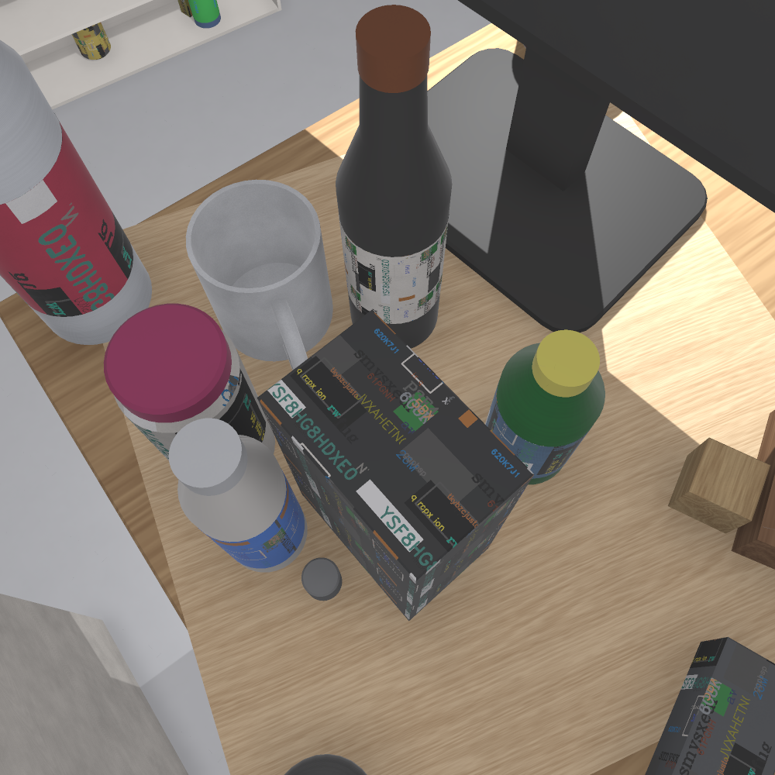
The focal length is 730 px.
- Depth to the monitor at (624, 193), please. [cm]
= 52.9
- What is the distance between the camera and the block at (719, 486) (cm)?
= 41.7
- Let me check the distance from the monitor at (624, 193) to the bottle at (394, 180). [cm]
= 25.3
